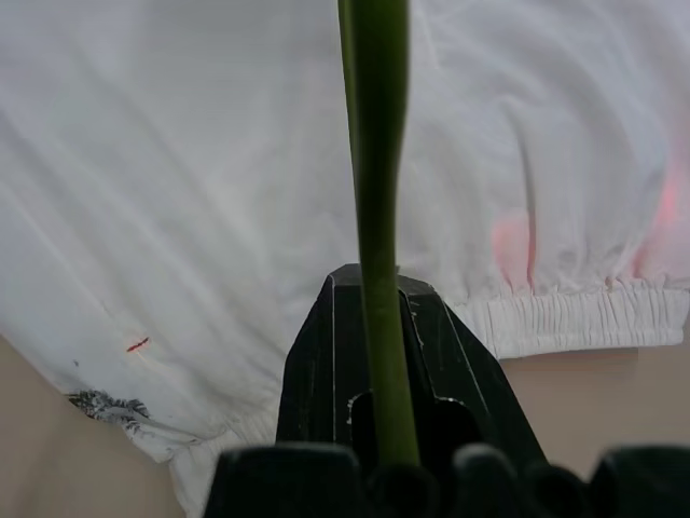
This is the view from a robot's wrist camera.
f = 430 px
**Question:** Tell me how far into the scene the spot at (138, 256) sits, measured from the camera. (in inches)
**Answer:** 6 in

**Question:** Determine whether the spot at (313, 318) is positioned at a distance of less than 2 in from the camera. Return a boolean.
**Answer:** false

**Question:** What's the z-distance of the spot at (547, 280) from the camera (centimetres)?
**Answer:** 18 cm

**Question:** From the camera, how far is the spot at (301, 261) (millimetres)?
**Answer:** 178 mm

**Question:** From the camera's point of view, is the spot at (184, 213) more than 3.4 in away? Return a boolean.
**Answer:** true

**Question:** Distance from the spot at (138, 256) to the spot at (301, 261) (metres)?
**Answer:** 0.06 m

